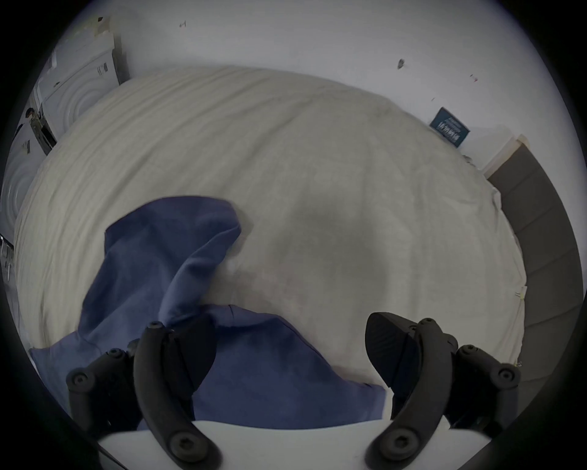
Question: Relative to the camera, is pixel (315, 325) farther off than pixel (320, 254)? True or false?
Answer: False.

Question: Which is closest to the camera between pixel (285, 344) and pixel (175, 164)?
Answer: Pixel (285, 344).

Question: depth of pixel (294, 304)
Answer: 131 mm.

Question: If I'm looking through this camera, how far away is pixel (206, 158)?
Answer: 181 mm.

